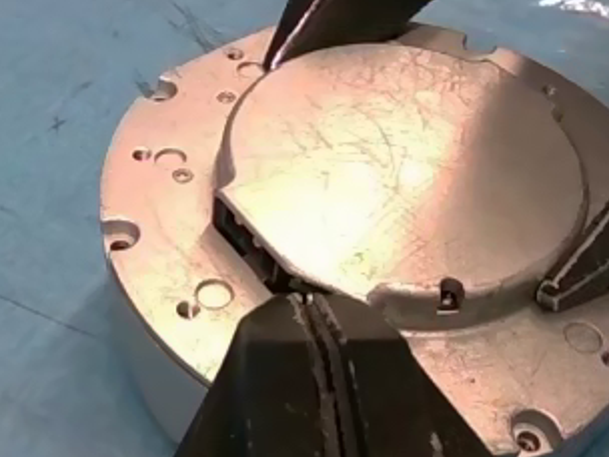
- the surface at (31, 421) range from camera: 13.0 cm
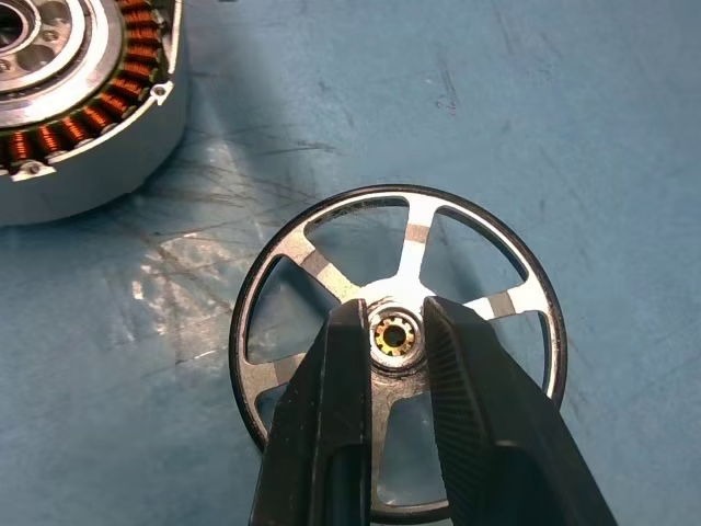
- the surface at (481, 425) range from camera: 6.2 cm
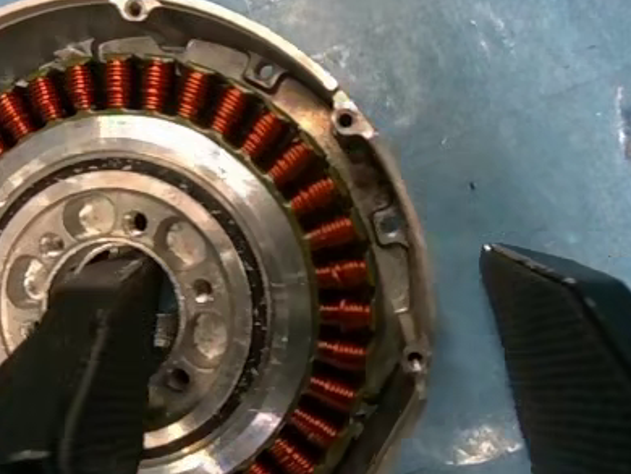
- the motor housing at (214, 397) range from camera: 10.4 cm
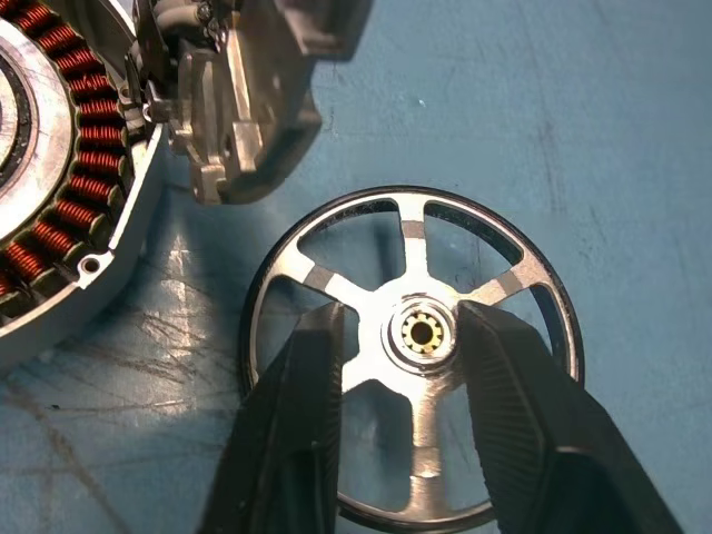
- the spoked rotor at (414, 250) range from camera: 10.6 cm
